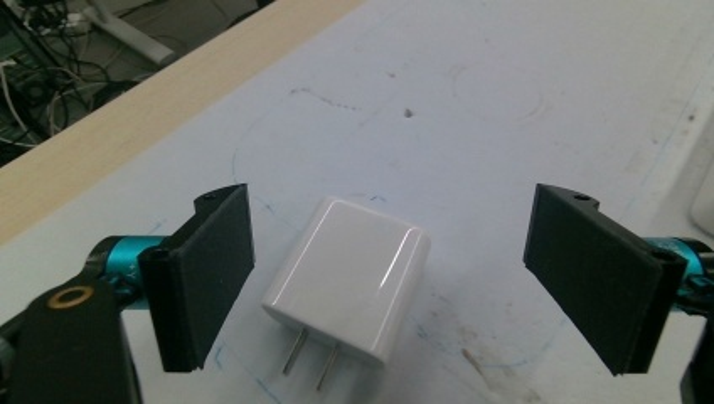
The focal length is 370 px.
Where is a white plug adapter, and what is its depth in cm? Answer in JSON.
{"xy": [337, 297], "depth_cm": 12.4}
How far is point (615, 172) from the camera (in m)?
0.175
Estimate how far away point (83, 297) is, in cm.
6.3
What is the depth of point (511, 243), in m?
0.158
